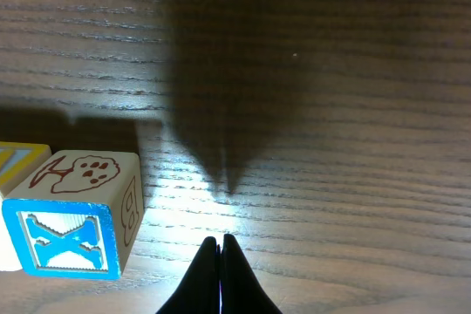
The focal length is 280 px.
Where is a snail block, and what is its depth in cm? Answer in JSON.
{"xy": [72, 209], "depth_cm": 7.6}
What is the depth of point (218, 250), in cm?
8.2
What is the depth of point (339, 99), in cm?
9.1
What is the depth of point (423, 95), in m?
0.090
